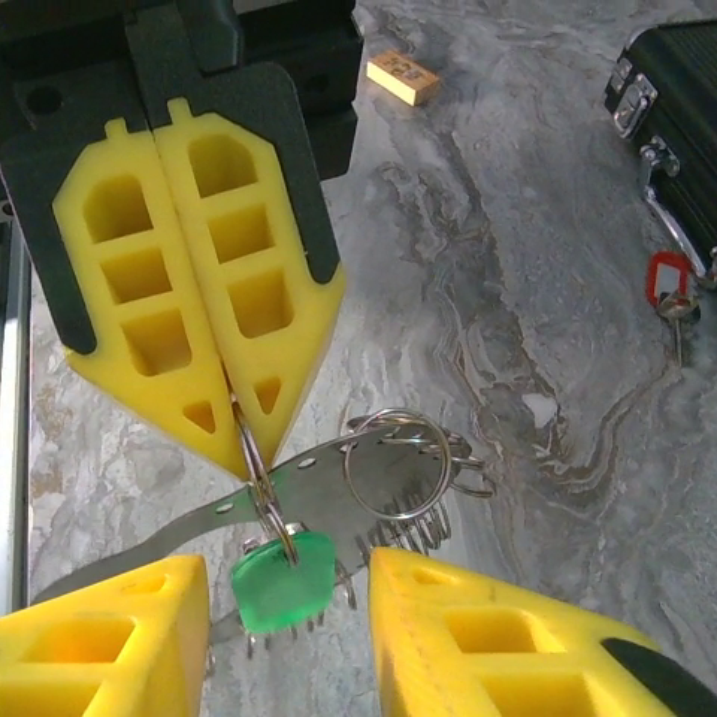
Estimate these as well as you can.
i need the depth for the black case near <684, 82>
It's roughly 14.9 inches from the lens.
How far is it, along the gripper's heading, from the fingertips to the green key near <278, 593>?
0.4 inches ahead.
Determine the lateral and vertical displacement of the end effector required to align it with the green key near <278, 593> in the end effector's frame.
0.1 inches left and 0.6 inches down to line up with the green key near <278, 593>.
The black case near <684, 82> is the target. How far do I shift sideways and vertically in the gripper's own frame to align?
To center the black case near <684, 82> on the tool axis, the gripper moves 10.4 inches right and 2.9 inches up.
